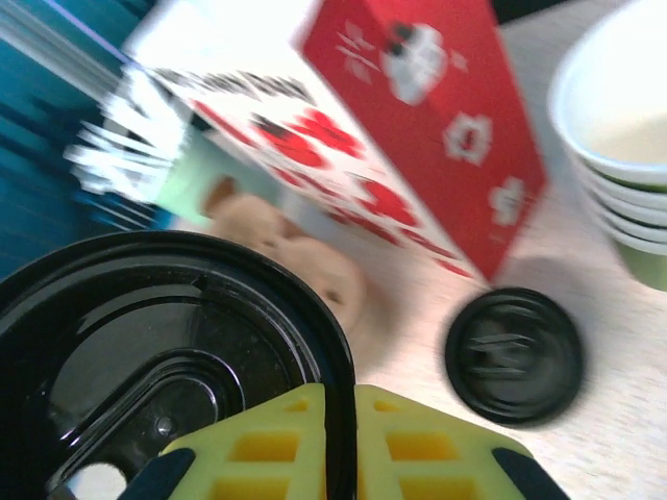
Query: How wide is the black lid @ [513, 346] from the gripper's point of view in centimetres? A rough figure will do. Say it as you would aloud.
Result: Eight centimetres.
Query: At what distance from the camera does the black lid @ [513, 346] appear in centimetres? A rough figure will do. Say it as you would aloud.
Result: Twenty-eight centimetres.
